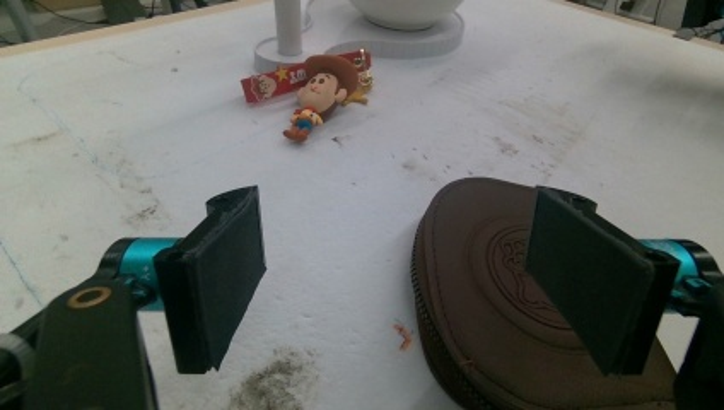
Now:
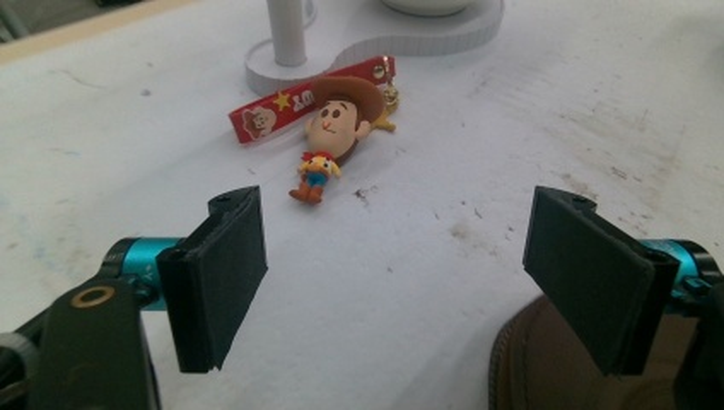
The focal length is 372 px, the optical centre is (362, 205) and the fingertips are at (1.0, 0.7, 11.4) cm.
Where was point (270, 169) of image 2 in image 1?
[269, 122]
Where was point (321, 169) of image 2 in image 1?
[308, 118]
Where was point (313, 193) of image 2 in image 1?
[301, 133]
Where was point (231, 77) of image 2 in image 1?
[242, 63]
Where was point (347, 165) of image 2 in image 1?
[328, 122]
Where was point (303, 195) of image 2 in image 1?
[293, 134]
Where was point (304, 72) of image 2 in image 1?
[300, 59]
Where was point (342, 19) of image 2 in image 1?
[333, 29]
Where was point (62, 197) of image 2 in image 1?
[111, 129]
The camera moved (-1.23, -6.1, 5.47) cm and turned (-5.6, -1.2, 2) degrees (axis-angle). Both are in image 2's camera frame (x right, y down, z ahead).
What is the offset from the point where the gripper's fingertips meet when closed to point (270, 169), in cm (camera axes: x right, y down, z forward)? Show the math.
In image 1: (269, 122)
Lens distortion: small
With the camera's turn undone = (269, 122) rotated by (5.6, 1.2, -2) degrees = (271, 87)
Shift in y = 87 - 169 = -82 px
Pixels from centre = 87 - 205 = -118 px
Depth = (focal length * move down - pixels from centre * move ahead) / shift = (372 * (-6.1) - (-118) * 5.47) / (-82) = (-2269.2 - (-645.46)) / (-82) = -1623.74 / (-82) = 19.8 cm
Right of the camera = (x - centre x) * depth / focal length = (270 - 362) * 19.8 / 372 = -4.9 cm
Down from the camera = (y - centre y) * depth / focal length = (169 - 205) * 19.8 / 372 = -1.9 cm
Offset = (right, down, depth) - fingertips = (-4.9, -1.9, 19.8) - (1.0, 0.7, 11.4) = (-5.9, -2.6, 8.4) cm
Between the fingers? no
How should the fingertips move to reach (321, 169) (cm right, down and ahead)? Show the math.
In image 1: (308, 118)
Lens distortion: small
With the camera's turn undone = (308, 118) rotated by (5.6, 1.2, -2) degrees = (311, 81)
Shift in y = 81 - 169 = -88 px
Pixels from centre = 81 - 205 = -124 px
Depth = (focal length * move down - pixels from centre * move ahead) / shift = (372 * (-6.1) - (-124) * 5.47) / (-88) = (-2269.2 - (-678.28)) / (-88) = -1590.92 / (-88) = 18.1 cm
Right of the camera = (x - centre x) * depth / focal length = (321 - 362) * 18.1 / 372 = -2.0 cm
Down from the camera = (y - centre y) * depth / focal length = (169 - 205) * 18.1 / 372 = -1.8 cm
Offset = (right, down, depth) - fingertips = (-2.0, -1.8, 18.1) - (1.0, 0.7, 11.4) = (-3.0, -2.5, 6.7) cm
Between the fingers? no
